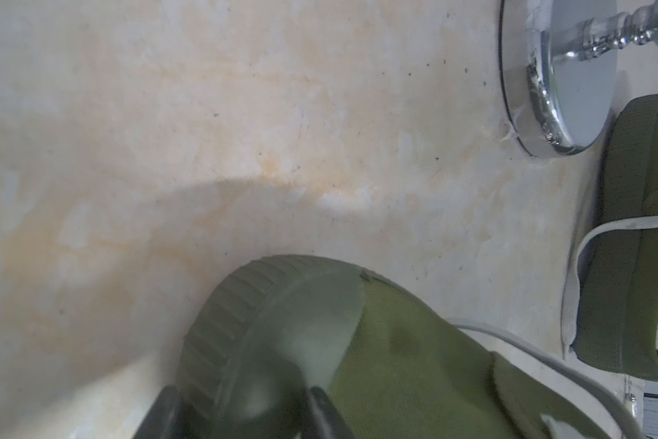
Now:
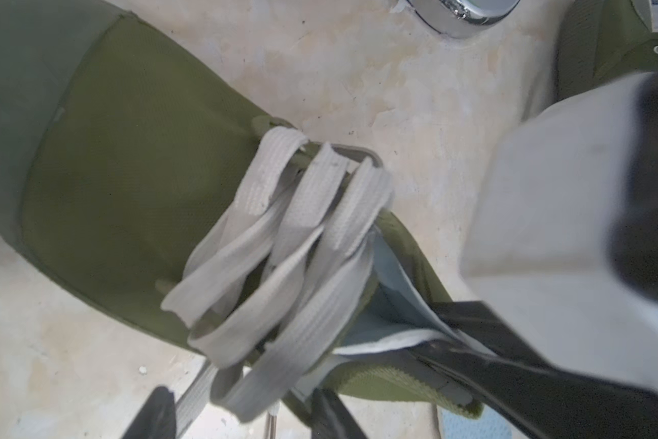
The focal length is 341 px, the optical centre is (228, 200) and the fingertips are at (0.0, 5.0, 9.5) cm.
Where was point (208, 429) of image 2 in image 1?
out of view
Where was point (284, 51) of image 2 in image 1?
[419, 191]
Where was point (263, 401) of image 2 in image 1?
out of view
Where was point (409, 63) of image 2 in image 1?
[507, 189]
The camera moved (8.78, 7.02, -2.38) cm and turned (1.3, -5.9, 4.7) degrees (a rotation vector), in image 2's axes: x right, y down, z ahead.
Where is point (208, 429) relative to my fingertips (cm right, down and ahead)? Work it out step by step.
Match in image 1: out of view, so can't triangulate
Depth by eye ≈ 17.3 cm
Right of the camera ≈ -1.0 cm
Down from the camera ≈ 10.8 cm
Offset = (right, down, depth) - fingertips = (-1.0, 10.8, 17.3) - (0.0, 5.0, 9.5) = (-1.0, 5.8, 7.8) cm
Would closing now pinch that exact spot? no
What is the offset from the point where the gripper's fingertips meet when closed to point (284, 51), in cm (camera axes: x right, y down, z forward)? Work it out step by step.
Match in image 1: (419, 191)
Lens distortion: small
Corrected for the turn = (419, 191) rotated by (-1.3, 5.9, -4.7) degrees = (467, 180)
Disparity in x = 467 - 284 = 183 px
Pixels from centre = 467 - 228 = 239 px
Depth = (focal length * move right - pixels from centre * move ahead) / disparity = (341 * 8.78 - 239 * (-2.38)) / 183 = (2993.98 - (-568.82)) / 183 = 3562.8 / 183 = 19.5 cm
Right of the camera ≈ 3.2 cm
Down from the camera ≈ -8.0 cm
Offset = (right, down, depth) - fingertips = (3.2, -8.0, 19.5) - (0.0, 5.0, 9.5) = (3.2, -13.0, 10.0) cm
Would closing now pinch that exact spot? no
